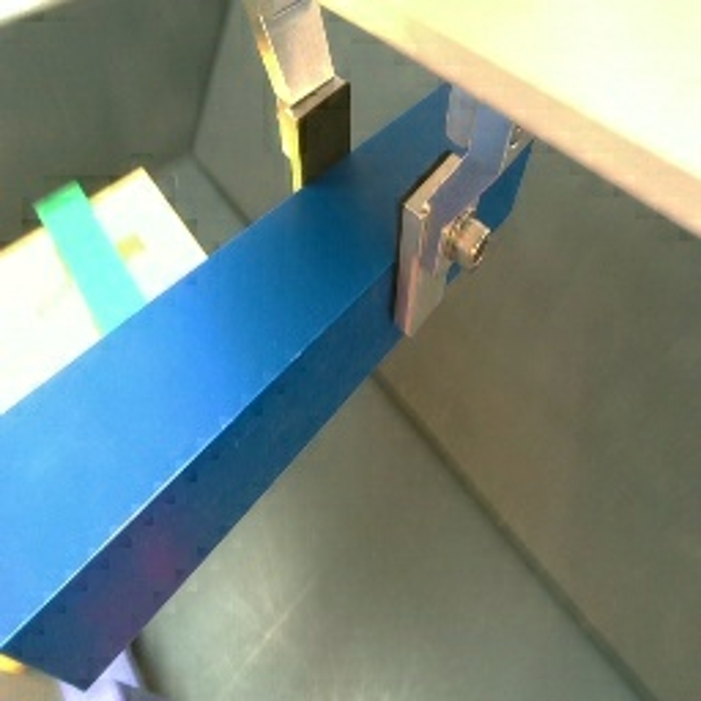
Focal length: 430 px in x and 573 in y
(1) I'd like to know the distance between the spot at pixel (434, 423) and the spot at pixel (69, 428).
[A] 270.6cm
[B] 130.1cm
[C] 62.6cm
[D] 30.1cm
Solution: D
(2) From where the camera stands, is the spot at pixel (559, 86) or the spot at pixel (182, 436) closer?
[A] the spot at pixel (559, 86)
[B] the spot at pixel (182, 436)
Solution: A
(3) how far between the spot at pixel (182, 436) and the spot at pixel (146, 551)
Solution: 1.9cm
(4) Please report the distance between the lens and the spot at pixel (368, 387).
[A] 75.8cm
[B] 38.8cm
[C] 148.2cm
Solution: B
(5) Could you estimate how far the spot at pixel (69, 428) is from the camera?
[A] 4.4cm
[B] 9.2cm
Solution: B
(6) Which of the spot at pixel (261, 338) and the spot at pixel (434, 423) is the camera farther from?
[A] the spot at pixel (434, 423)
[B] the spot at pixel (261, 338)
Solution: A
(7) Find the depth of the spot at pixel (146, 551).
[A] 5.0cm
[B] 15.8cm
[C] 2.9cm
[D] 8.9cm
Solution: D
